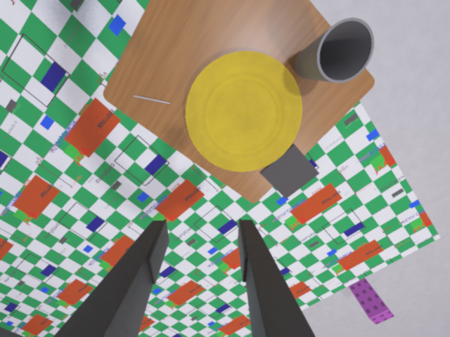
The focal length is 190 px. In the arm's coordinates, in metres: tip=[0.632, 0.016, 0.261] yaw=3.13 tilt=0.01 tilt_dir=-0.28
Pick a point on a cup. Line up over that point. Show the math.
Cup: at (337, 53)
Going straight down, the gripper lands at: (215, 135)
Gap right in the picture ≈ 0.188 m
Gap up in the picture ≈ 0.137 m
Picture right, in the arm's axes = (cos(yaw), sin(yaw)) = (cos(3.13), sin(3.13)) = (-1.000, 0.012)
Picture up, in the arm's axes = (-sin(yaw), cos(yaw)) = (-0.012, -1.000)
Move = gap right × picture right + gap up × picture up = 0.188 × (-1.000, 0.012) + 0.137 × (-0.012, -1.000) = (-0.190, -0.135) m
Goal = tip + move = (0.632, 0.016) + (-0.190, -0.135) = (0.442, -0.119) m
Distance to move = √((-0.190)² + (-0.135)²) = 0.233 m
Lined up to begin with (within 0.02 m)? 0.233 ≥ 0.02, so no
